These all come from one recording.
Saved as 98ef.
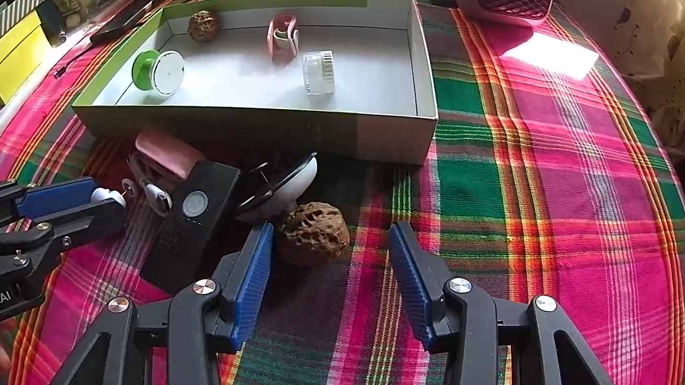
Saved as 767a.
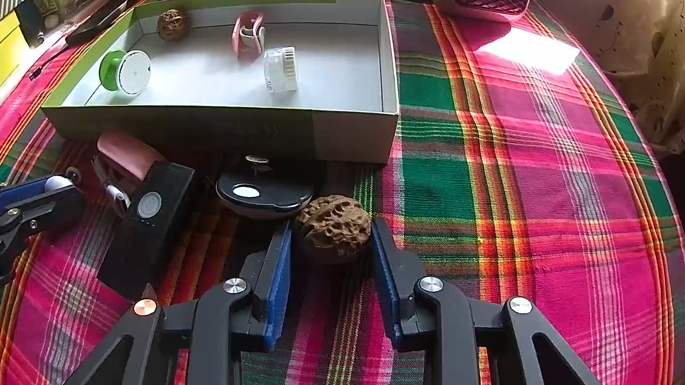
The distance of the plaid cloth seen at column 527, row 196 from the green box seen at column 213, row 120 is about seventeen centimetres.
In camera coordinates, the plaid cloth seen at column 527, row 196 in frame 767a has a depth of fourteen centimetres.
